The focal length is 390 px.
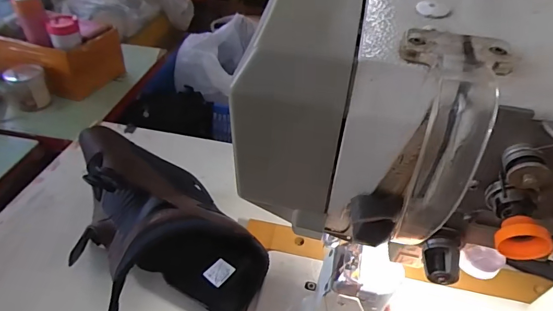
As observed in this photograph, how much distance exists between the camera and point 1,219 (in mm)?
645

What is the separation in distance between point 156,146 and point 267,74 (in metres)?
0.740

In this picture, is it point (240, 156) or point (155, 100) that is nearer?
point (240, 156)

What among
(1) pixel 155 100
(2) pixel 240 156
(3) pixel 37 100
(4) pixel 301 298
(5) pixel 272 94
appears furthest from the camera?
(1) pixel 155 100

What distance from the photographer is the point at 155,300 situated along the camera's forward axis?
0.535 meters

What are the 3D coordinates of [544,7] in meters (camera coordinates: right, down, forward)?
(0.150, -0.083, 0.222)

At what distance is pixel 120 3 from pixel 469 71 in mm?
1435

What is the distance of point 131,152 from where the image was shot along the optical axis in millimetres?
587

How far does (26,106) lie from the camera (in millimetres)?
942

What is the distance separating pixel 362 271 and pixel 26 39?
0.957 m

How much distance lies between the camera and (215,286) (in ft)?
1.693

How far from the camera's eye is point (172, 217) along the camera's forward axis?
422mm

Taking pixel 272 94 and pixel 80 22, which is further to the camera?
pixel 80 22

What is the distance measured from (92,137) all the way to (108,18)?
946 mm

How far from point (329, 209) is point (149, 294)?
0.382 m

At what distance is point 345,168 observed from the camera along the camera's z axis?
229 mm

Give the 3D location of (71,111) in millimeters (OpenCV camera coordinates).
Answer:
(-501, -108, 954)

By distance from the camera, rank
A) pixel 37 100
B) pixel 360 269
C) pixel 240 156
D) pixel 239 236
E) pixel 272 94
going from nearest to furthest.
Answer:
1. pixel 272 94
2. pixel 240 156
3. pixel 360 269
4. pixel 239 236
5. pixel 37 100

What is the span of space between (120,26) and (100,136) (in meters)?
0.994

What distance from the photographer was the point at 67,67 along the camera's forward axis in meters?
0.916

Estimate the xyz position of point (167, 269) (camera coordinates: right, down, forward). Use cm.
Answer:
(-14.6, 15.4, 52.4)

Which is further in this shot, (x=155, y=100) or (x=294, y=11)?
(x=155, y=100)

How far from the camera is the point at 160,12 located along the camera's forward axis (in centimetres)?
161.5
